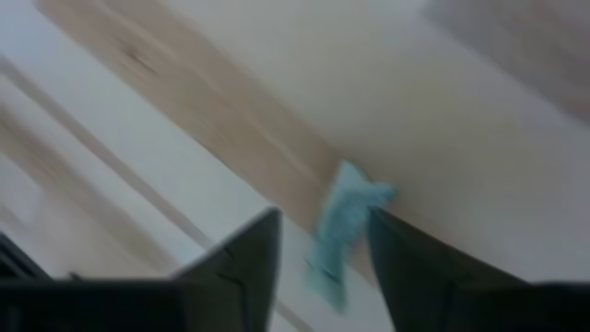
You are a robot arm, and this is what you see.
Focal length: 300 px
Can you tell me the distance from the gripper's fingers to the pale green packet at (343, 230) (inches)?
0.4 inches.
